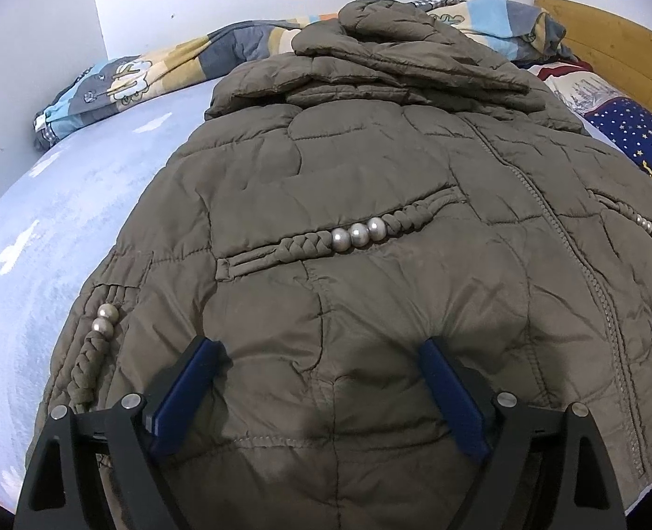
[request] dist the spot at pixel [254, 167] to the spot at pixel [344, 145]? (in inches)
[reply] It's about 2.4 inches.
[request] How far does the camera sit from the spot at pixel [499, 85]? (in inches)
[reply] I'd say 8.7 inches.
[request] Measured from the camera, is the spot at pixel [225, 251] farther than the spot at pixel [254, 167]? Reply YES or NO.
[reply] NO.
